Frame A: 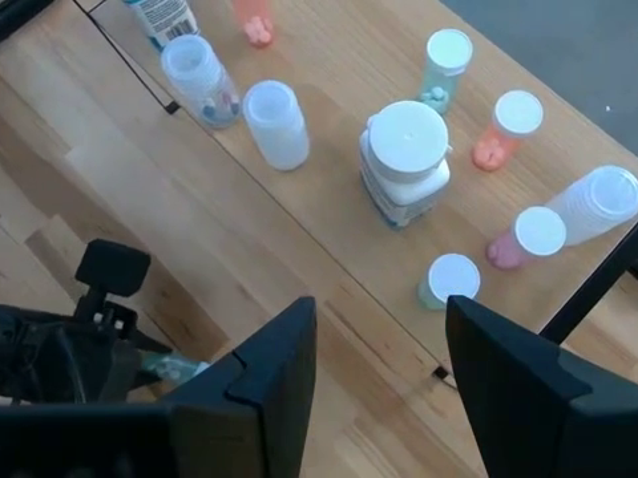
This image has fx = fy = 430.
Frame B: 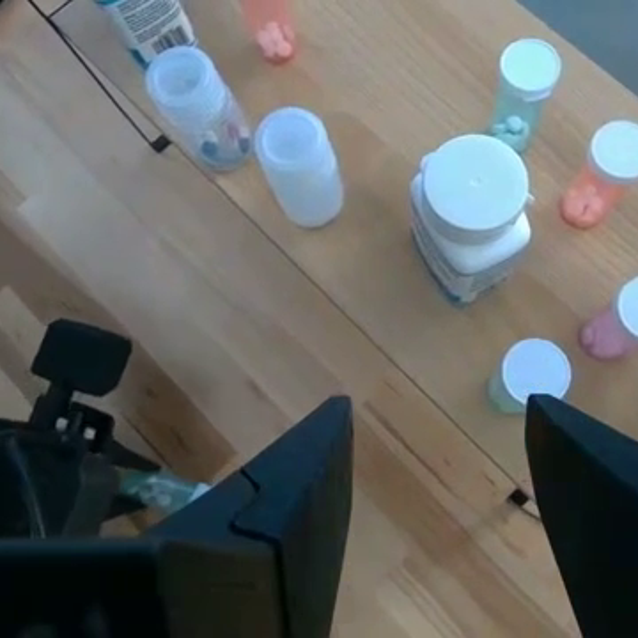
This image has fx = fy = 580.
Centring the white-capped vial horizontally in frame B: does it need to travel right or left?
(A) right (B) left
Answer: A
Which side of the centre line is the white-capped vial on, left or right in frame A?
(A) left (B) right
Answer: A
